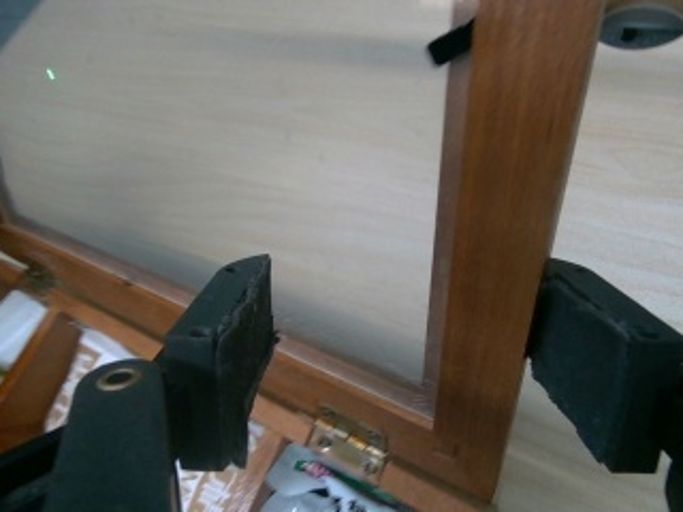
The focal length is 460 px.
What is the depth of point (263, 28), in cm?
33.1
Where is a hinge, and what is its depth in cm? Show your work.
Pixel: (351, 442)
Endpoints: (313, 428), (385, 462)
Apparent size = sqrt((385 - 313)**2 + (462 - 428)**2) = 80 px
Actual size ~ 2.4 cm
Depth = focal length * actual size / apparent size = 460 * 2.4 / 80 = 13.8 cm
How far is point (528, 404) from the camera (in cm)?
17.4
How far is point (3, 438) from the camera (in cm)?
18.8
